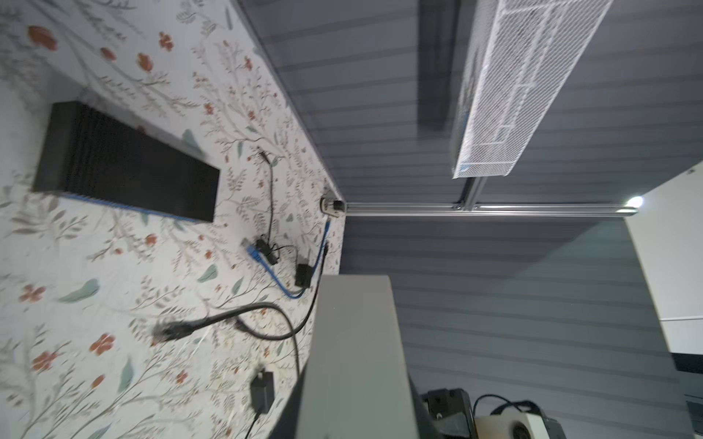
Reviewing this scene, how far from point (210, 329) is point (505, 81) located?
51.5 centimetres

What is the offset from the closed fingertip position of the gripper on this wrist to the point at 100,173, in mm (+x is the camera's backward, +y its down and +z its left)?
(-102, -86, 199)

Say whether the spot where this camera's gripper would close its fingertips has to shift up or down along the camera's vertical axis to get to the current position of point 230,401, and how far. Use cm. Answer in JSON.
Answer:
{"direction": "down", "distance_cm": 20.5}

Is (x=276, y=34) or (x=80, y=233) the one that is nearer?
(x=80, y=233)

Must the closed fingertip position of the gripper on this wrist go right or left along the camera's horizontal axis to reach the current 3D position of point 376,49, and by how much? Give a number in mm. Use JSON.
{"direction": "right", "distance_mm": 47}

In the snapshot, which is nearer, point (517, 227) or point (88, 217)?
point (88, 217)

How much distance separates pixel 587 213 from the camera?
814mm

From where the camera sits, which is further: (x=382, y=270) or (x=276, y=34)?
(x=382, y=270)

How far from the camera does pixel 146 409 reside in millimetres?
255

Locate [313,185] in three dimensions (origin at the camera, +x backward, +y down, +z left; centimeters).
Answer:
(-65.6, -8.5, 10.2)

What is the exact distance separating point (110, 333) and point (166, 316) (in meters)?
0.05

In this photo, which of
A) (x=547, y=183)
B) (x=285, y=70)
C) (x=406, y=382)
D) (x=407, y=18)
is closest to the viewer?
(x=406, y=382)

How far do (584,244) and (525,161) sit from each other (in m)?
0.38

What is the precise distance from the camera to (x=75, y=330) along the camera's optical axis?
0.20 metres

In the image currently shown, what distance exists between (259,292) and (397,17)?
1.611ft

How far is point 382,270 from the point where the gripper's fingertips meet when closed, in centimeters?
84.3

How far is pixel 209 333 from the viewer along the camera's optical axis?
0.33 metres

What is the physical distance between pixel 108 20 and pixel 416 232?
886 millimetres

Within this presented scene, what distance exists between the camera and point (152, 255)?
260 mm

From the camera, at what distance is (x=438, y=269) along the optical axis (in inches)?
34.39

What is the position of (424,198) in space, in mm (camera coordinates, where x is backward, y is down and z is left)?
(-921, -73, -272)

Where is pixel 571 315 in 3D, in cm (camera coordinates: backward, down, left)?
(-73.4, 26.7, -65.7)

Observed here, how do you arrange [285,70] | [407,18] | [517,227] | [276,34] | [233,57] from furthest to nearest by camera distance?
[517,227] > [285,70] > [276,34] > [407,18] > [233,57]

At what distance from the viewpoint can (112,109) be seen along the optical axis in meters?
0.23

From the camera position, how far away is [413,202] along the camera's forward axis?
3.133ft

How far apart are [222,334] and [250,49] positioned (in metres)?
0.42

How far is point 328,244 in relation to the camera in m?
0.77
